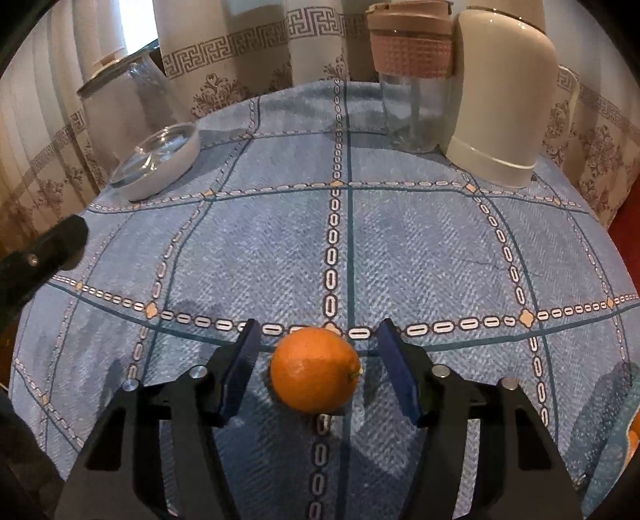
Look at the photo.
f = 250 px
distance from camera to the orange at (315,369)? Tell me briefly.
Roughly 86 millimetres from the viewpoint.
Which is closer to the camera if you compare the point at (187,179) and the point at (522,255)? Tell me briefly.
the point at (522,255)
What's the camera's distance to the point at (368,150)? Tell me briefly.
Roughly 243 millimetres from the viewpoint.
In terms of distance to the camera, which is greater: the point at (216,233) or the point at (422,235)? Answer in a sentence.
It would be the point at (216,233).
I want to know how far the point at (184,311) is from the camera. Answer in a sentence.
The camera is 144 millimetres from the point at (184,311).
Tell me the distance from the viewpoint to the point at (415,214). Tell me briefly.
Roughly 170 millimetres from the viewpoint.
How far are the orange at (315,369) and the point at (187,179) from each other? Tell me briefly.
~277 millimetres
